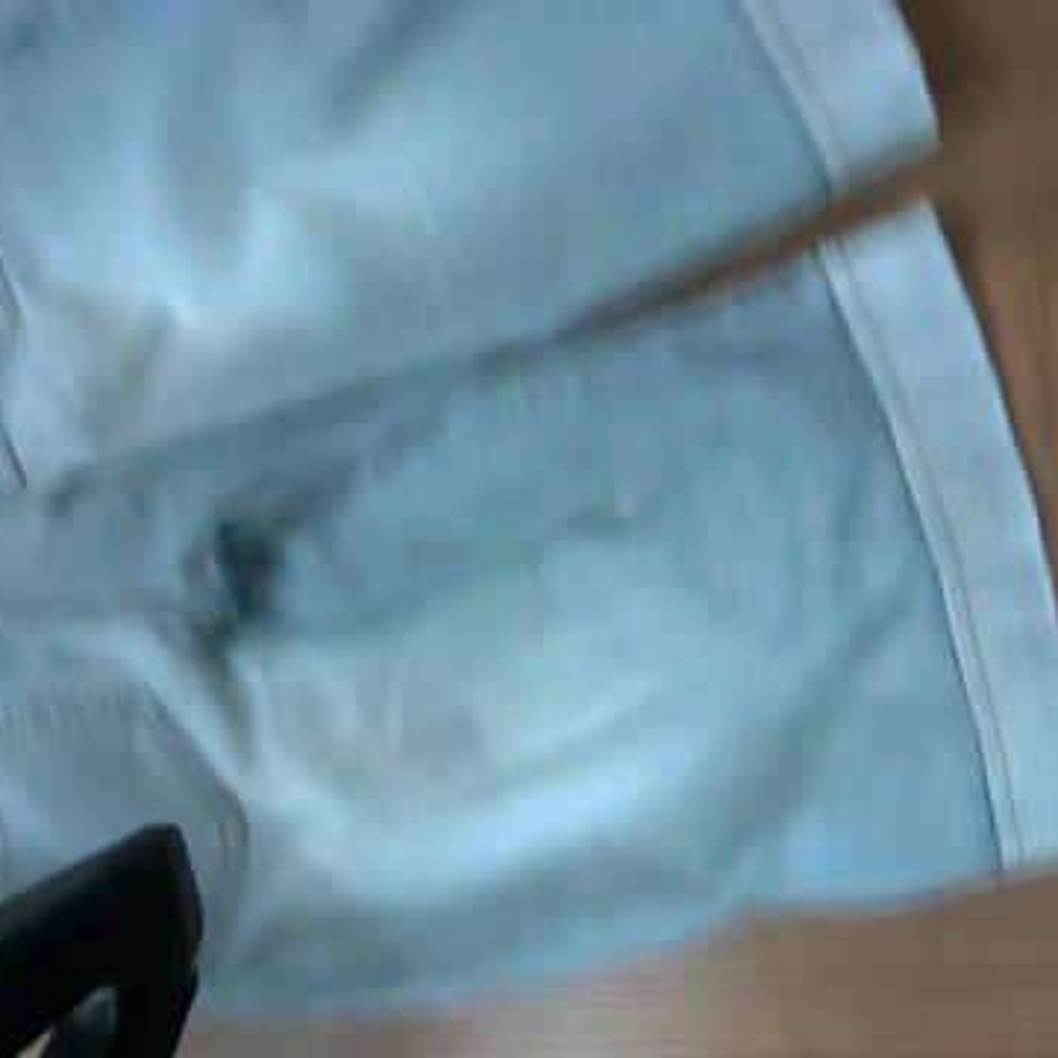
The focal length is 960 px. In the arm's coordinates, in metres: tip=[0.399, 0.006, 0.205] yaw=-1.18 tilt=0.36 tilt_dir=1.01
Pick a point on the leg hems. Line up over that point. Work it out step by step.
Leg hems: at (980, 559)
Where the gripper would land: (826, 548)
Gap right in the picture ≈ 0.047 m
Gap up in the picture ≈ -0.002 m
Picture right, in the arm's axes = (cos(yaw), sin(yaw)) = (cos(-1.18), sin(-1.18)) = (0.381, -0.925)
Picture up, in the arm's axes = (-sin(yaw), cos(yaw)) = (0.925, 0.381)
Move = gap right * picture right + gap up * picture up = 0.047 * (0.381, -0.925) + (-0.002) * (0.925, 0.381) = (0.016, -0.044) m
Goal = tip + move = (0.399, 0.006) + (0.016, -0.044) = (0.415, -0.038) m
Length of the move = sqrt(0.016^2 + (-0.044)^2) = 0.047 m
Lined up before moving (within 0.02 m)? 0.047 >= 0.02, so no
